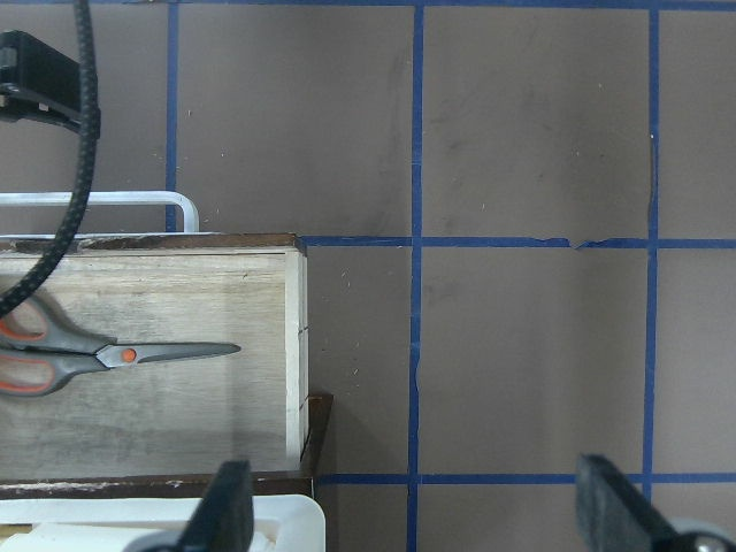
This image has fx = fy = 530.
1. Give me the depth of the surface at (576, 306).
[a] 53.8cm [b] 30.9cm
a
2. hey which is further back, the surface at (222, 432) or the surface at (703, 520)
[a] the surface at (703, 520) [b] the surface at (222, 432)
a
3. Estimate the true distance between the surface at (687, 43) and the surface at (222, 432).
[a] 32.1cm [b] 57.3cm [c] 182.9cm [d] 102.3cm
b
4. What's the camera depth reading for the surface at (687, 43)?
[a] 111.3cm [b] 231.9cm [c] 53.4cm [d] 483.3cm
c
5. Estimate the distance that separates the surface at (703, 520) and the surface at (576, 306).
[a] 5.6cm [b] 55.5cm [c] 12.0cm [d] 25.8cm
d
